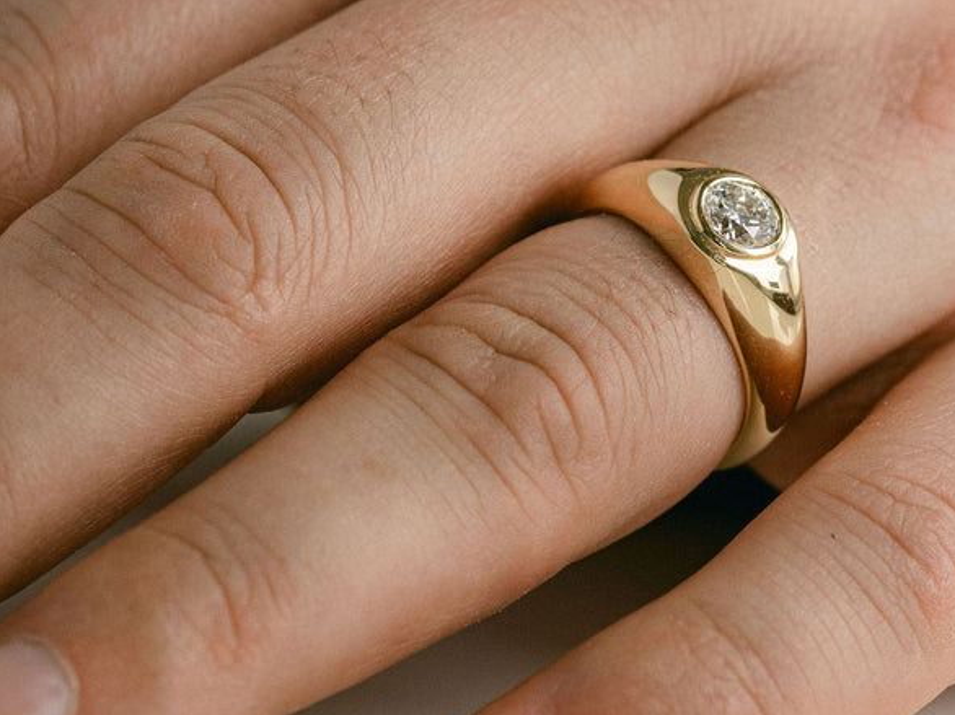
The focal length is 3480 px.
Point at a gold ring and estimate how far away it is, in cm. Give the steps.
Position in the image: (726, 274)
Opposite edges: (664, 157), (794, 407)
Apparent size = √((794 − 664)² + (407 − 157)²) = 282 px
Physical size ≈ 2.0 cm
Distance from the camera = focal length × physical size / apparent size = 3480 × 2.0 / 282 = 24.7 cm
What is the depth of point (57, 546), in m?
0.23
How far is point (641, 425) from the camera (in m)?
0.24
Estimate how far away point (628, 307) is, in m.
0.24
